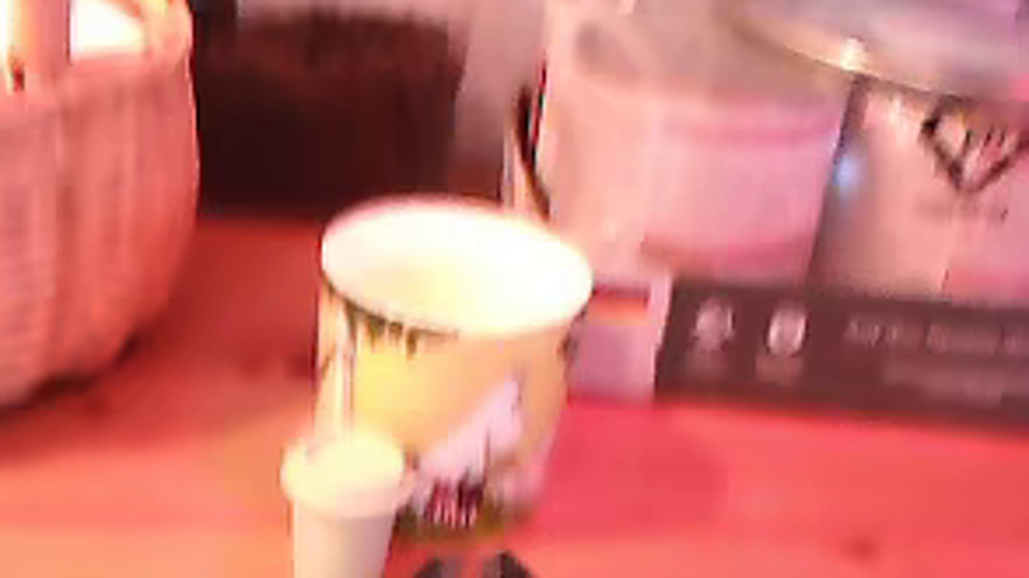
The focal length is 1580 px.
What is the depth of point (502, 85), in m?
0.783
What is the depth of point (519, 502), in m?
0.483
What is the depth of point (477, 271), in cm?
51.2
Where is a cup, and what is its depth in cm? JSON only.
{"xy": [467, 327], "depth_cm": 44.1}
